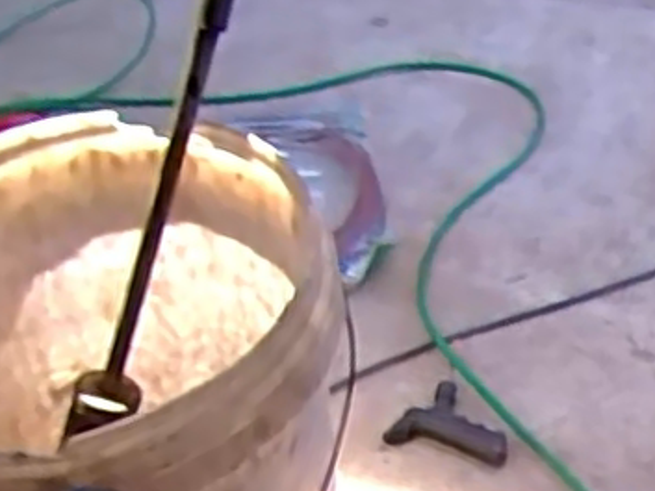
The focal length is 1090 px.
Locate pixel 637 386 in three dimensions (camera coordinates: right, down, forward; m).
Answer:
(0.292, 0.133, 1.027)

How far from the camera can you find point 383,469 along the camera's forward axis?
0.973 m

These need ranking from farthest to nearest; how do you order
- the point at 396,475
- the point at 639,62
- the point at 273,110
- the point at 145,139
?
the point at 639,62
the point at 273,110
the point at 396,475
the point at 145,139

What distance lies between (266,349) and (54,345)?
0.346 m

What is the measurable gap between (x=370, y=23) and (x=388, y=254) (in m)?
0.803

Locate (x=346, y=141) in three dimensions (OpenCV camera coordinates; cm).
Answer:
(2.4, -13.3, 140.0)

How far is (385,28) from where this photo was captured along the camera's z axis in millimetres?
1886

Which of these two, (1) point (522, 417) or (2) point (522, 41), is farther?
(2) point (522, 41)

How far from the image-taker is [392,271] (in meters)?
1.218

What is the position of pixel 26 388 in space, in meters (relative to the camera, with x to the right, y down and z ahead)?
(-0.238, 0.113, 0.864)

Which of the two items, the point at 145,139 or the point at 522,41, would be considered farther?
the point at 522,41

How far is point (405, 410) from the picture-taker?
101.8 centimetres

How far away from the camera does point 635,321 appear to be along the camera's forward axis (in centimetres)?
109.0

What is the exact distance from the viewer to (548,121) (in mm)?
1476

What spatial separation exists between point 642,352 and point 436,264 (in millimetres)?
251

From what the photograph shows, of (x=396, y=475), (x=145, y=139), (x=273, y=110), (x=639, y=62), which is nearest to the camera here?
(x=145, y=139)

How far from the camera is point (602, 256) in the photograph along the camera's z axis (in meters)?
1.211

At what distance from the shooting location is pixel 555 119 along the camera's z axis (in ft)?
4.841

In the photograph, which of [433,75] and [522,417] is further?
[433,75]

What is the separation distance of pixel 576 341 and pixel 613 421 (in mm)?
108

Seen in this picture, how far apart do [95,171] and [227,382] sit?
0.302m

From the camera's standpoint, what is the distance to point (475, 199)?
132.0cm

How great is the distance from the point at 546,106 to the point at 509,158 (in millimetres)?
139
